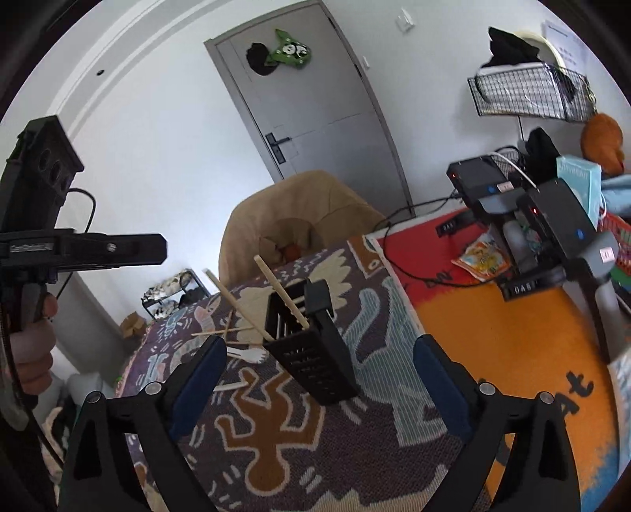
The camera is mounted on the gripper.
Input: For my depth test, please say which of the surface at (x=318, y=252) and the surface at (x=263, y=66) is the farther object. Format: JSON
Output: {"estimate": "surface at (x=263, y=66)"}
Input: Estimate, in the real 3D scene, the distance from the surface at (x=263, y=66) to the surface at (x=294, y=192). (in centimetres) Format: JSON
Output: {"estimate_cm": 122.5}
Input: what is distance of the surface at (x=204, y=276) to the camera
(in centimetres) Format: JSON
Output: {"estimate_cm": 197.4}
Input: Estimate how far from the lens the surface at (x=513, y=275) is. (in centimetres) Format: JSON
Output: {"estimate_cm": 25.8}
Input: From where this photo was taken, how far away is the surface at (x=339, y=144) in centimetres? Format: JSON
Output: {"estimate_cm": 147.8}
